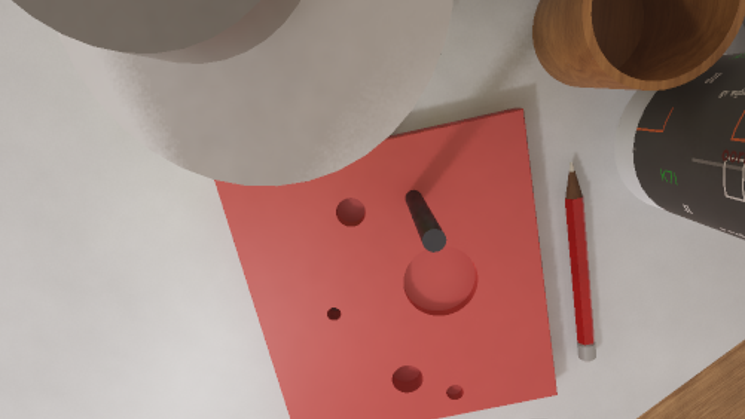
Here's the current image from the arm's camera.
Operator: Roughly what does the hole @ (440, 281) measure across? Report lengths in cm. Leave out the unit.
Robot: 3.1
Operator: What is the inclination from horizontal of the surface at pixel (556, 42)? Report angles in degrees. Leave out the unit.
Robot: 88
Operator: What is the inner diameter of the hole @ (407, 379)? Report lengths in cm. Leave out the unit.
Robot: 1.4
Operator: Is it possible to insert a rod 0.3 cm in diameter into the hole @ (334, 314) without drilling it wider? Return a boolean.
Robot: true
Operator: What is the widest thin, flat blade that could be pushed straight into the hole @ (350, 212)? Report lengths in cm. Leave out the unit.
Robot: 1.2
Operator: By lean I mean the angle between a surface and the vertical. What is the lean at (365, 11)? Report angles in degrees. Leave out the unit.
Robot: 35
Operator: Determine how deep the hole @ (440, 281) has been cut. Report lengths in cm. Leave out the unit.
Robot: 0.5
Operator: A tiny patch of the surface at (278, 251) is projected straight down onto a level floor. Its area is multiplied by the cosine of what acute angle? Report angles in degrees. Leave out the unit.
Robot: 0
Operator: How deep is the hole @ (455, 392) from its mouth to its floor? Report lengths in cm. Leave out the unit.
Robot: 0.4
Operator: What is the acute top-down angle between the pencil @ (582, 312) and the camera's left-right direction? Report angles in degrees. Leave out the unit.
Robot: 78
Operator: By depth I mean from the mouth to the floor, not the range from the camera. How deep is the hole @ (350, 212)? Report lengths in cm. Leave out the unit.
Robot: 0.8
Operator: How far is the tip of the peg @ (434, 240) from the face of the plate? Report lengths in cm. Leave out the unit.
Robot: 6.1
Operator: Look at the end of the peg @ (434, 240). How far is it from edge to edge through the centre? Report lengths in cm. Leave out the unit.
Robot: 0.7
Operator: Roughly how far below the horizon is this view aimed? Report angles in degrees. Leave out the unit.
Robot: 78
